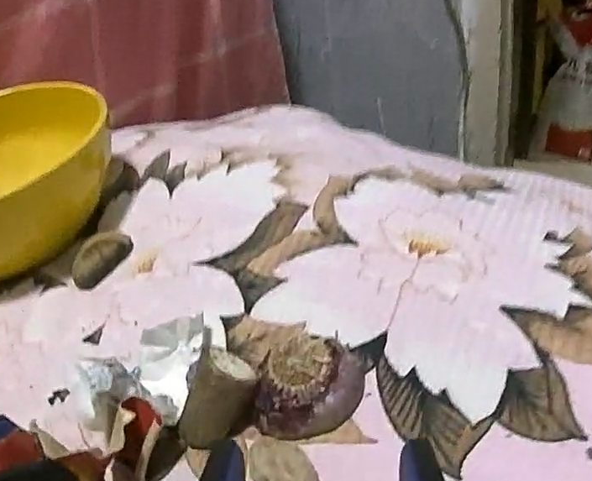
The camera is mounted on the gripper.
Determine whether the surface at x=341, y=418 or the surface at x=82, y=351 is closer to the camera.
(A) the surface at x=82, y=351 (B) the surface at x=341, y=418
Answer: (B) the surface at x=341, y=418
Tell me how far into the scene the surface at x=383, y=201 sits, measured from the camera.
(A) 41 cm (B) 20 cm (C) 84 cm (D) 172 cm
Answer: (B) 20 cm
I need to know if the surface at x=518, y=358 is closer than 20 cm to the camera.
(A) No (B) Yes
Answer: (B) Yes
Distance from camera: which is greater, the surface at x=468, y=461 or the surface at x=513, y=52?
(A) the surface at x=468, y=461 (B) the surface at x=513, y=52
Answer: (B) the surface at x=513, y=52
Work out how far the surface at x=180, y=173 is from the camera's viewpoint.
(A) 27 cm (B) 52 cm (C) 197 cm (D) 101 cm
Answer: (A) 27 cm
